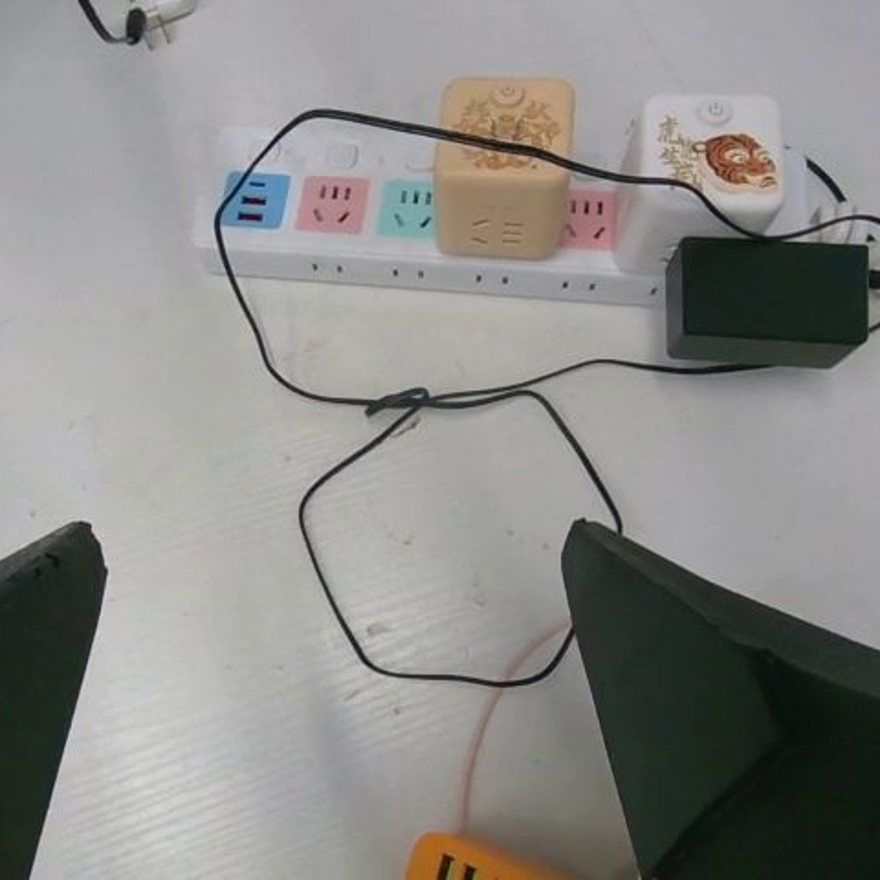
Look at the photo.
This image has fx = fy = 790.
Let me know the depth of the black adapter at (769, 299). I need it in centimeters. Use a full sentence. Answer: The black adapter at (769, 299) lies at roughly 32.0 cm from the camera.
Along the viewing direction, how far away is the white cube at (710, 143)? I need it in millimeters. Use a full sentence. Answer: The depth of the white cube at (710, 143) is 319 mm.
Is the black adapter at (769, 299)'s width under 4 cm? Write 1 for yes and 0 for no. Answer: 0
